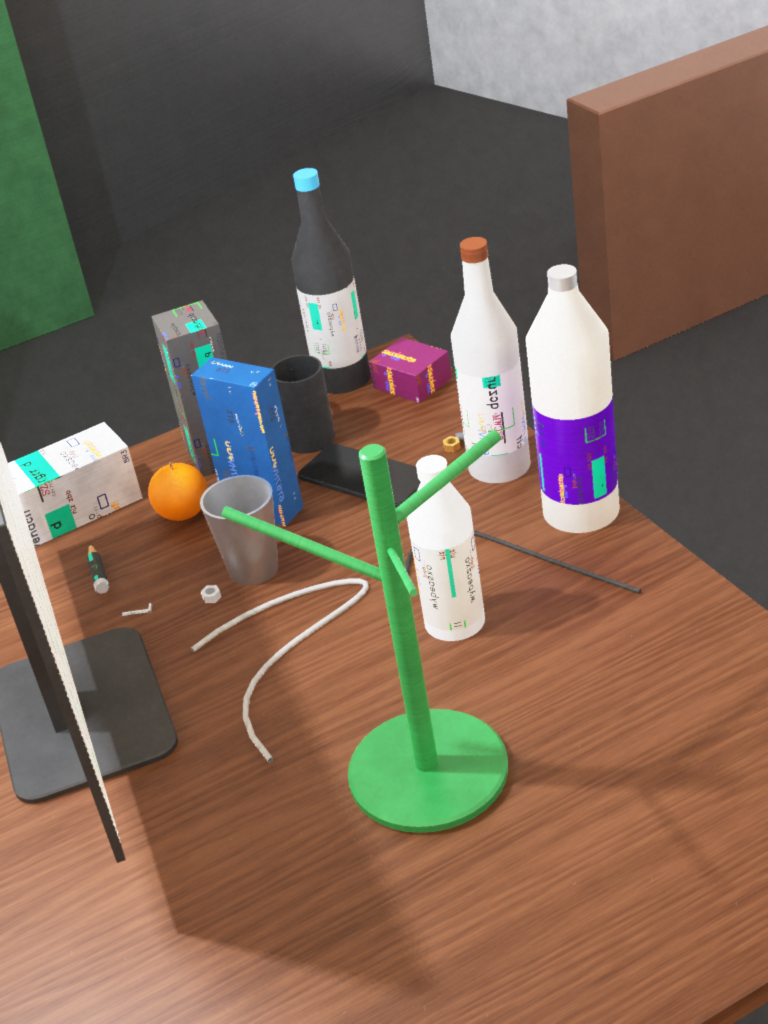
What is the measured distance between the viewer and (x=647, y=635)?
161.2cm

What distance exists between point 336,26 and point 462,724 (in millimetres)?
3731

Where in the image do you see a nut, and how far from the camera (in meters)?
(211,594), 1.753 meters

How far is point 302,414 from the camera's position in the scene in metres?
1.94

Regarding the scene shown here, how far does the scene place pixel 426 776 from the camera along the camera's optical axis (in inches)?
58.15

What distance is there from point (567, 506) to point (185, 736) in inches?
19.62

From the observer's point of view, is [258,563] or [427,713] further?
[258,563]

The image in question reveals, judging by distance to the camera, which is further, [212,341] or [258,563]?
[212,341]

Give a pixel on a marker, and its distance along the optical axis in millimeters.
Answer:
[97, 571], 1806 millimeters

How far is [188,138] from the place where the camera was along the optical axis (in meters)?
4.60

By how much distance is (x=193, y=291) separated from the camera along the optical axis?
425.4 cm

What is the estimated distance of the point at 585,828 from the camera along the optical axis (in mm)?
1417

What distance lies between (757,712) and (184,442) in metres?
0.85

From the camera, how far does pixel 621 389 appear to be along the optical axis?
3567 mm

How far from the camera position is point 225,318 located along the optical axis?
410.5cm

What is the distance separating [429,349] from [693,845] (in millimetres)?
869

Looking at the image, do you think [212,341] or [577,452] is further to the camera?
[212,341]

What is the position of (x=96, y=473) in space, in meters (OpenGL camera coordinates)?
(-0.350, 0.047, -1.890)

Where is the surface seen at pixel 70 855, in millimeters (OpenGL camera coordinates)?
(-299, -327, -1479)
